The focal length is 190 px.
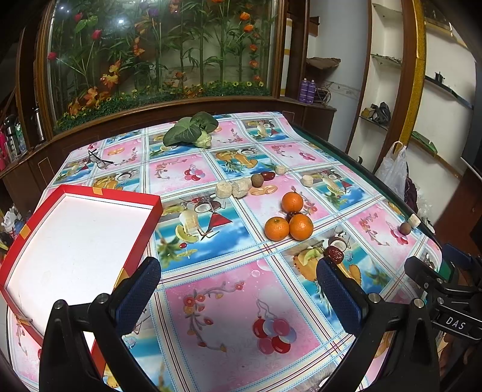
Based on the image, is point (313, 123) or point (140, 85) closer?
point (140, 85)

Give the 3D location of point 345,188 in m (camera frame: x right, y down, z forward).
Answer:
(0.213, -0.030, 0.327)

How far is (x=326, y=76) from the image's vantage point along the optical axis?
1.266m

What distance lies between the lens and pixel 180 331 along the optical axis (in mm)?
136

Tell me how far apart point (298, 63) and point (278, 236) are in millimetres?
1561

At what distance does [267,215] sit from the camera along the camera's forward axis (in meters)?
0.261

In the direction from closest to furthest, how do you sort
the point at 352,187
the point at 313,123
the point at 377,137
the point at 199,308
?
the point at 199,308, the point at 352,187, the point at 377,137, the point at 313,123

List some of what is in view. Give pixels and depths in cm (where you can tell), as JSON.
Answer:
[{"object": "glossy printed cloth", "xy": [241, 302], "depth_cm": 16.5}, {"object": "pale blocks", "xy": [224, 189], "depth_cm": 27.8}, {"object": "box", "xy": [75, 247]}, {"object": "oranges", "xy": [301, 227], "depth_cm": 21.4}, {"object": "cabinet", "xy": [168, 107], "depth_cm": 100.4}, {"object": "red tray", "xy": [156, 208], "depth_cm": 23.2}]

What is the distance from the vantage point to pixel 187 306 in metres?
0.157

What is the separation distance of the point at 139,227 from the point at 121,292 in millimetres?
179

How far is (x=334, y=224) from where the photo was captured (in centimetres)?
25.4

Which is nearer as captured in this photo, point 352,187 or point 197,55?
point 352,187

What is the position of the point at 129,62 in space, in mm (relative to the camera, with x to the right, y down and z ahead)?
(-663, -864, 729)

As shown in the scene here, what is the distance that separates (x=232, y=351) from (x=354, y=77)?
68.68 inches

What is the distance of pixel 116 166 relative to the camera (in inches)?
13.85

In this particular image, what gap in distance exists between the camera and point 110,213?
0.767 feet

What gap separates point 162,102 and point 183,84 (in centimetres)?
18.4

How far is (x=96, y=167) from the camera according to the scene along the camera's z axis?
0.350m
